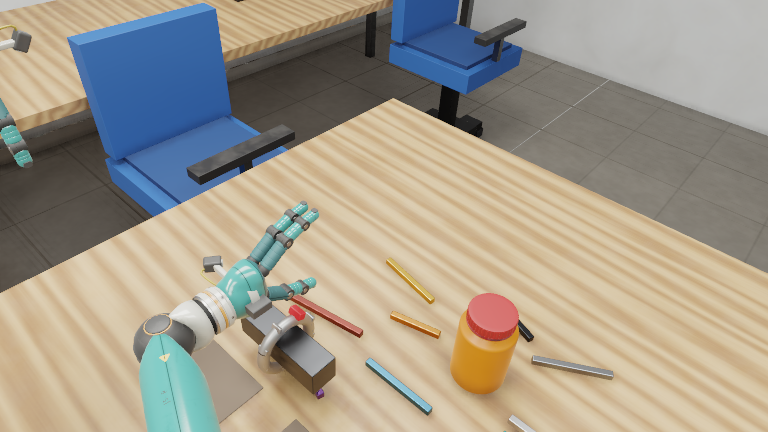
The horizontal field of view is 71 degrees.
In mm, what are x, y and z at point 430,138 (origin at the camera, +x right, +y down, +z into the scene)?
(132, -219, 1520)

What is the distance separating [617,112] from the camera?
333.7 centimetres

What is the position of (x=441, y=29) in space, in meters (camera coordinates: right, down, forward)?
(0.288, -0.934, 2.690)

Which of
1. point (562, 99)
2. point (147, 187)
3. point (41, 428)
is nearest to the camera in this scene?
point (41, 428)

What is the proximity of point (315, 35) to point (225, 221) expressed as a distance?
113.02 inches

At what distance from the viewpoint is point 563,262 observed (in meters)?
1.161

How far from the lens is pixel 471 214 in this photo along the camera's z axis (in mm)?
1270

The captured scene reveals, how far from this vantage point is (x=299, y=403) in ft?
2.875

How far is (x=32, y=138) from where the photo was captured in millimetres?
2654

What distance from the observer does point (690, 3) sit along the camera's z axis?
3.161 m

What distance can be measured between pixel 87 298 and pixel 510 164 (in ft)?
3.405

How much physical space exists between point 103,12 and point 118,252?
1.465 meters

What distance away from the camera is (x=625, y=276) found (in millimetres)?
1138

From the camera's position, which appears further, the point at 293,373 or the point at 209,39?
the point at 209,39

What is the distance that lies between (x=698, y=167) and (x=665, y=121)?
489 millimetres

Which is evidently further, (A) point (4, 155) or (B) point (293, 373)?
(A) point (4, 155)

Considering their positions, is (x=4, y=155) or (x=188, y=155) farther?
(x=4, y=155)

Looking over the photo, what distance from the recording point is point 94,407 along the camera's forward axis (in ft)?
2.799

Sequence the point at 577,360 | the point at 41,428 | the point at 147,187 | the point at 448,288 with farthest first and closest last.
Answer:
the point at 147,187
the point at 448,288
the point at 577,360
the point at 41,428

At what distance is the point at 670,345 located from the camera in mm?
1005

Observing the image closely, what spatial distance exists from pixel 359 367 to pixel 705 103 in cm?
331.6

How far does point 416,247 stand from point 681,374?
0.551 meters

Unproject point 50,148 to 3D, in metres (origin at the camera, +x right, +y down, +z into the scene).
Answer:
(-1.698, -0.344, 2.735)
